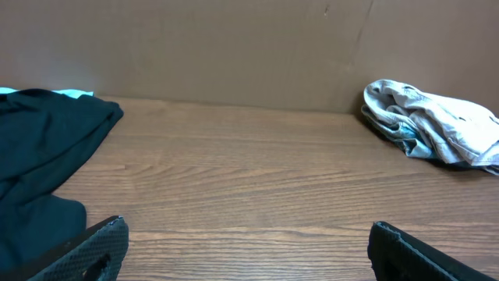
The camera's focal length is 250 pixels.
Is the fabric at (56, 126) positioned less than 28 cm from the arm's fingertips?
1: No
2: Yes
Answer: 1
